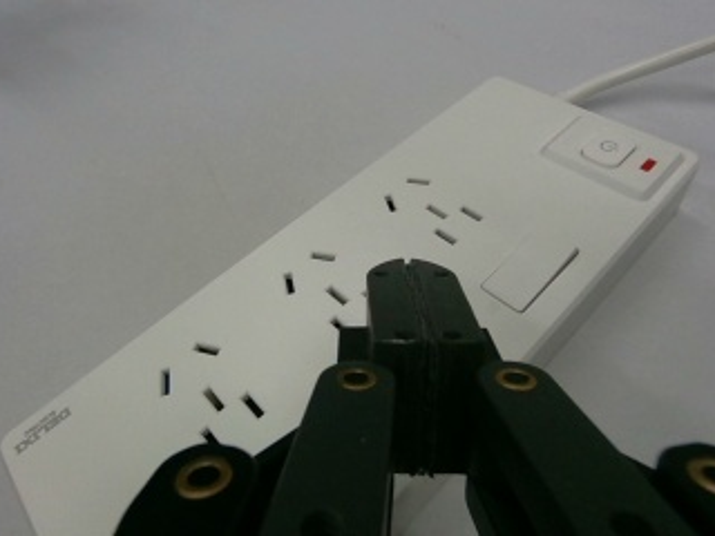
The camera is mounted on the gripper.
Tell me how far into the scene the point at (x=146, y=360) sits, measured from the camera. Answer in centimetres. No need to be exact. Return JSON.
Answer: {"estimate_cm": 13}
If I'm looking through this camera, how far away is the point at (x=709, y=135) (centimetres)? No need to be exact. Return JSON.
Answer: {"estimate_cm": 20}
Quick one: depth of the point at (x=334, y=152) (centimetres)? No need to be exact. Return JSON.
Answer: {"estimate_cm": 22}
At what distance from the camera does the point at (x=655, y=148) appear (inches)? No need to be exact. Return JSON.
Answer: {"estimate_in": 6}
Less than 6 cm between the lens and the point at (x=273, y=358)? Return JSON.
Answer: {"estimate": false}
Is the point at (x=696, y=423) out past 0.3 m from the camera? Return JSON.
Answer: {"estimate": false}
